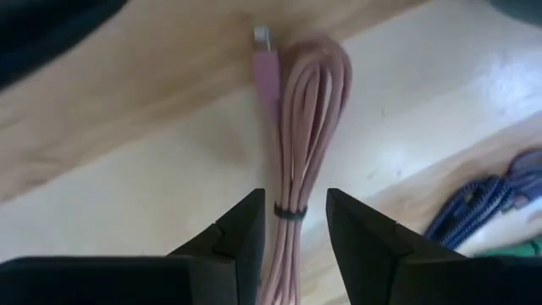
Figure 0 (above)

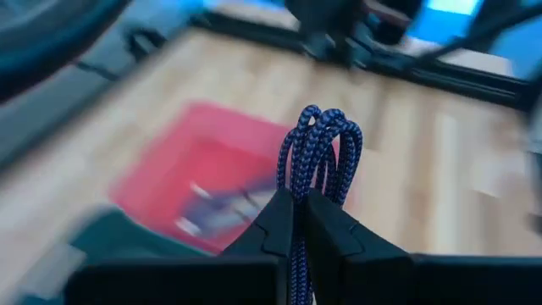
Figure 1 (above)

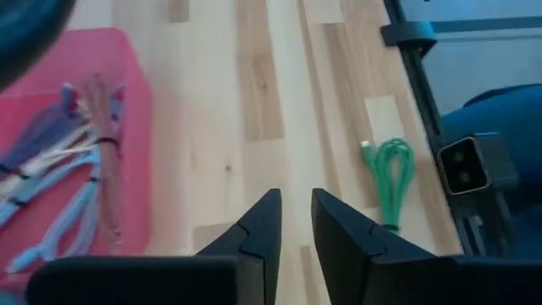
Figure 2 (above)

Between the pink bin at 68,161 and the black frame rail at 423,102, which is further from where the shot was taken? the black frame rail
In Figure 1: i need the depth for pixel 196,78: about 56.2 cm
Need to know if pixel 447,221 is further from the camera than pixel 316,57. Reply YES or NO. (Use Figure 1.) NO
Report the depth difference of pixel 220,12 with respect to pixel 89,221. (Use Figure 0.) about -2.4 cm
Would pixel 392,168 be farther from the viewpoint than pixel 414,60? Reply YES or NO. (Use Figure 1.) NO
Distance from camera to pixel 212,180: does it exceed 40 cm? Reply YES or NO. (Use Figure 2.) NO
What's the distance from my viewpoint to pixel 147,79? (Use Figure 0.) about 8.2 cm
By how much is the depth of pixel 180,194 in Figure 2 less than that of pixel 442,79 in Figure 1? 30.8 cm
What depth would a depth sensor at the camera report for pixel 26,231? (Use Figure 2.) about 23.3 cm
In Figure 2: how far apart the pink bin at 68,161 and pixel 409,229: about 31.7 cm
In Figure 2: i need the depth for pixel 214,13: about 32.1 cm
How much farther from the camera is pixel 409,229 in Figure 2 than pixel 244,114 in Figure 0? 14.8 cm
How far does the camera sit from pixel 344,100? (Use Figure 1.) about 53.4 cm
